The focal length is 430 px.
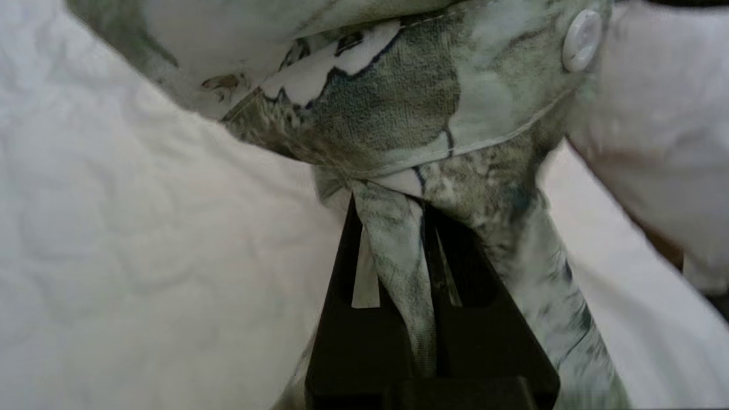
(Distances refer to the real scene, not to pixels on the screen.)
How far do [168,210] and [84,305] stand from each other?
114 millimetres

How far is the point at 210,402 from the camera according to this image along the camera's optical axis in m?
0.344

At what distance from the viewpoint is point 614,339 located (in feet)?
1.561

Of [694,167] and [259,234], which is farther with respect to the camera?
[694,167]

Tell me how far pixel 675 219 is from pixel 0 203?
1219mm

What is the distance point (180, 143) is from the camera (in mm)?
477

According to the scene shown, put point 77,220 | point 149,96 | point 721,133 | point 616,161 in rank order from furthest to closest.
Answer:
point 616,161 → point 721,133 → point 149,96 → point 77,220

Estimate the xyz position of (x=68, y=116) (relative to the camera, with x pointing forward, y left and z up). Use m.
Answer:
(0.457, 0.328, 0.098)

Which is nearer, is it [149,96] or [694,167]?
[149,96]

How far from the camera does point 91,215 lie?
0.404 metres

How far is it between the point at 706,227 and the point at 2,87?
1253 mm

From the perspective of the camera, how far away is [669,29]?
2.914 feet

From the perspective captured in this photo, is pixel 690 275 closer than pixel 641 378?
No

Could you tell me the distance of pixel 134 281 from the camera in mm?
381

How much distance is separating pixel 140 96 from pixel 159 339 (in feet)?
0.977

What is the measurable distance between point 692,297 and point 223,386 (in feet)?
1.873

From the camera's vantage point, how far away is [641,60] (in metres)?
0.953

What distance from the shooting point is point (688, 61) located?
2.943ft

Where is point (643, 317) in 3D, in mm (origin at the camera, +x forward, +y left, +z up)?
(499, -328, -133)

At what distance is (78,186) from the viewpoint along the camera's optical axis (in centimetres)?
41.5

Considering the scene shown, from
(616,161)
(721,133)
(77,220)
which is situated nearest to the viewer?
(77,220)

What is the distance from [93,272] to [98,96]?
22.6cm

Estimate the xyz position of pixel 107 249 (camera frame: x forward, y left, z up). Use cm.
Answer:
(39.0, 24.2, -4.2)
